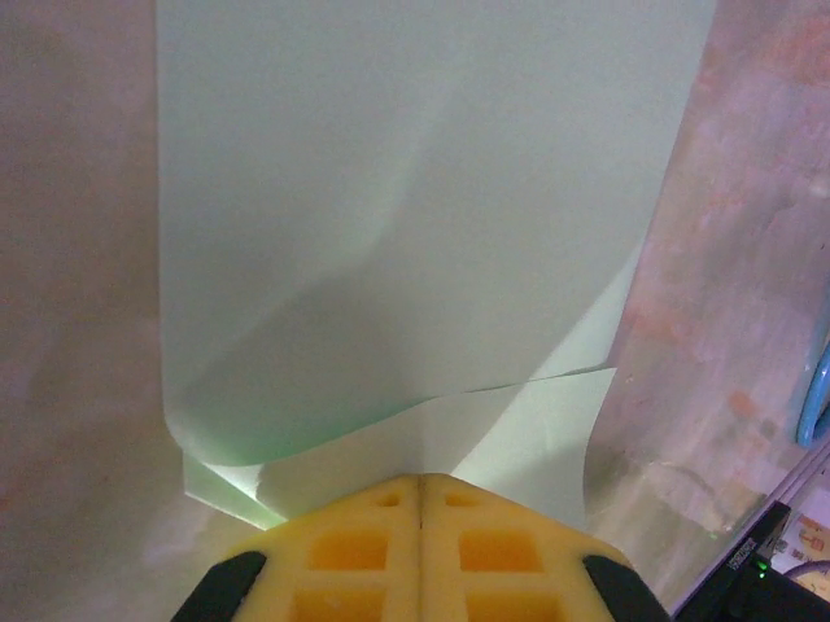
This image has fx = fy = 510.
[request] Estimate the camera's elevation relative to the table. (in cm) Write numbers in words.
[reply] six centimetres
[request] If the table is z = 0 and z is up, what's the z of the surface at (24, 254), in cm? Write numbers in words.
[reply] zero centimetres
